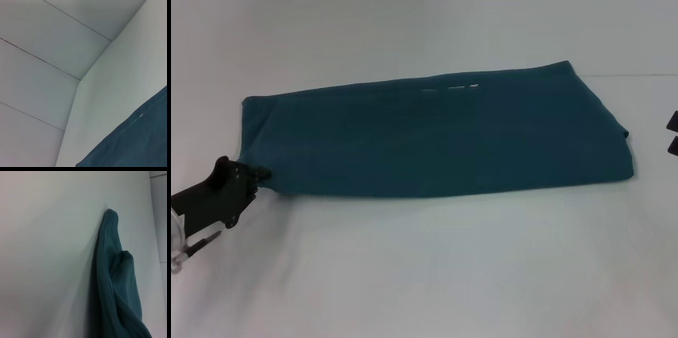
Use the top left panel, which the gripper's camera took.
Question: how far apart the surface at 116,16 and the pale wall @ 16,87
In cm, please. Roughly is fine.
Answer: 62 cm

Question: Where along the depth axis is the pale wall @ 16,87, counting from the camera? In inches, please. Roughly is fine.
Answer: 44 in

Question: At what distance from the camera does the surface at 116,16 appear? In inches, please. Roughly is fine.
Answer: 39 in

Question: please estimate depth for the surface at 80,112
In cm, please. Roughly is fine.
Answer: 103 cm

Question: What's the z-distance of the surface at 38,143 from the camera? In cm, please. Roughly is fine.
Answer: 103 cm

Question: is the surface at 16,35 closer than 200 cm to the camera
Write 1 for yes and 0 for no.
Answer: 1

